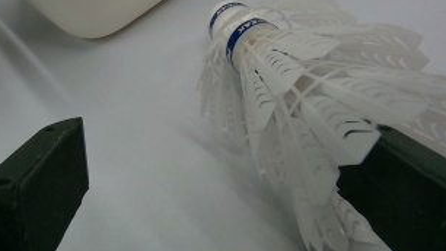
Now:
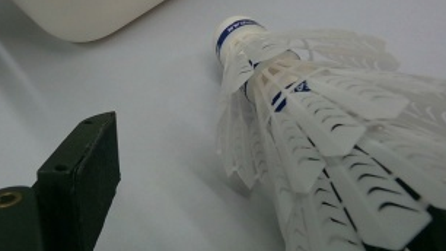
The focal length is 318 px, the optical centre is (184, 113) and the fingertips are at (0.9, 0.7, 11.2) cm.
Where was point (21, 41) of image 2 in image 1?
[44, 43]
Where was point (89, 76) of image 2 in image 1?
[102, 67]
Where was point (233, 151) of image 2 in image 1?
[224, 115]
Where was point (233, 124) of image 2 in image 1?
[225, 94]
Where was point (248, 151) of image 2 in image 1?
[239, 116]
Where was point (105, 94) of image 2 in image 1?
[116, 81]
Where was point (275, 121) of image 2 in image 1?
[249, 81]
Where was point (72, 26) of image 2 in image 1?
[84, 24]
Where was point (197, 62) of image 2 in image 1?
[196, 46]
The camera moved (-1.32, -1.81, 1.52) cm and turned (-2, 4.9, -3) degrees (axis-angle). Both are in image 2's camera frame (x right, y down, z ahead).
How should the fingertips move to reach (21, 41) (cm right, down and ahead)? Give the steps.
Match in image 1: (44, 43)
Lens distortion: small
Without the rotation = (44, 43) rotated by (2, -4.9, 3) degrees = (13, 20)
Shift in y = 20 − 41 = -21 px
Pixels from centre = 20 − 113 = -93 px
Depth = (focal length × move down − pixels from centre × move ahead) / shift = (318 × (-1.81) − (-93) × 1.52) / (-21) = (-575.58 − (-141.36)) / (-21) = -434.22 / (-21) = 20.7 cm
Right of the camera = (x − centre x) × depth / focal length = (21 − 184) × 20.7 / 318 = -10.6 cm
Down from the camera = (y − centre y) × depth / focal length = (41 − 113) × 20.7 / 318 = -4.7 cm
Offset = (right, down, depth) − fingertips = (-10.6, -4.7, 20.7) − (0.9, 0.7, 11.2) = (-11.5, -5.4, 9.5) cm
Between the fingers? no
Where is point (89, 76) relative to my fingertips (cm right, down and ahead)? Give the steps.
Match in image 1: (102, 67)
Lens distortion: small
Without the rotation = (102, 67) rotated by (2, -4.9, 3) degrees = (75, 49)
Shift in y = 49 − 76 = -27 px
Pixels from centre = 49 − 113 = -64 px
Depth = (focal length × move down − pixels from centre × move ahead) / shift = (318 × (-1.81) − (-64) × 1.52) / (-27) = (-575.58 − (-97.28)) / (-27) = -478.3 / (-27) = 17.7 cm
Right of the camera = (x − centre x) × depth / focal length = (89 − 184) × 17.7 / 318 = -5.3 cm
Down from the camera = (y − centre y) × depth / focal length = (76 − 113) × 17.7 / 318 = -2.1 cm
Offset = (right, down, depth) − fingertips = (-5.3, -2.1, 17.7) − (0.9, 0.7, 11.2) = (-6.2, -2.8, 6.5) cm
Between the fingers? no
